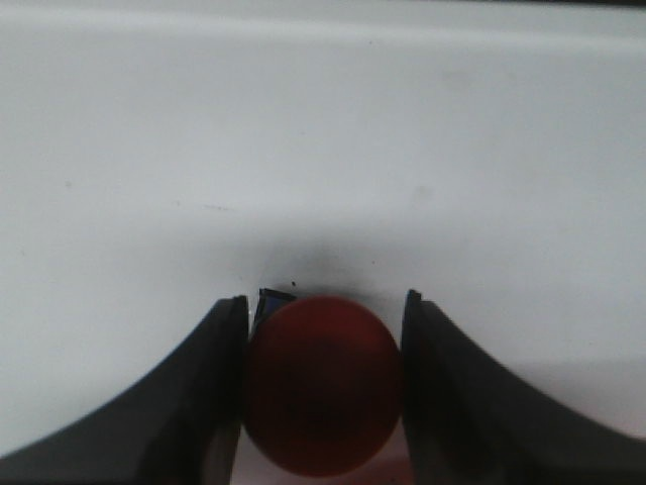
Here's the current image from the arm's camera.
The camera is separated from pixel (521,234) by 20.5 cm.
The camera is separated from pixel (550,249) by 20.6 cm.
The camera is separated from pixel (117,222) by 18.8 cm.
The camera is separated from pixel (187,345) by 9.6 cm.
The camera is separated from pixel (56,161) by 18.9 cm.
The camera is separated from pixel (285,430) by 10.6 cm.
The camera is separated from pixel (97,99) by 19.5 cm.
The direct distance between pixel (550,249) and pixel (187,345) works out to 16.3 cm.
